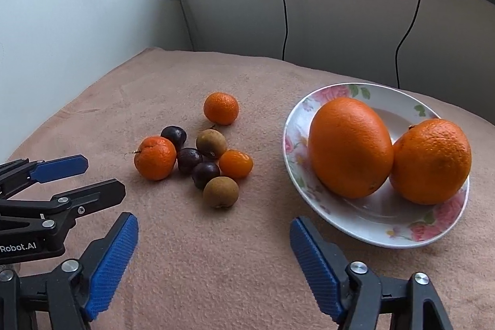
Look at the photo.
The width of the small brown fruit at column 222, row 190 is 2.7 centimeters.
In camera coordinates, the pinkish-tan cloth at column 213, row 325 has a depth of 12.7 centimeters.
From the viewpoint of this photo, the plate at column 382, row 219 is 13.7 centimeters away.
